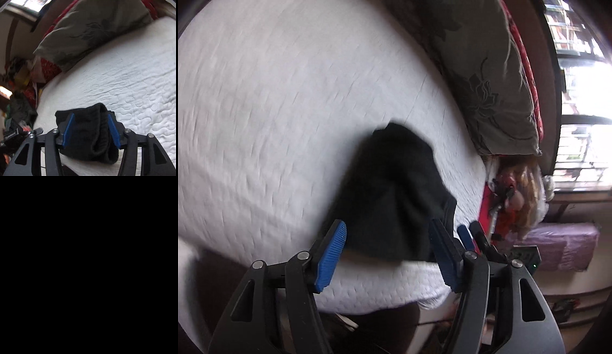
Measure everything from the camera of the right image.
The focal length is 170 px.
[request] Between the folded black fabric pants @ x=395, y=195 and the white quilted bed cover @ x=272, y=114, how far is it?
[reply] about 152 mm
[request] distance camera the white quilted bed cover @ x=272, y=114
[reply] about 119 mm
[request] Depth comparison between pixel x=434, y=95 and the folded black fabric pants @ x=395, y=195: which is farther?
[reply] pixel x=434, y=95
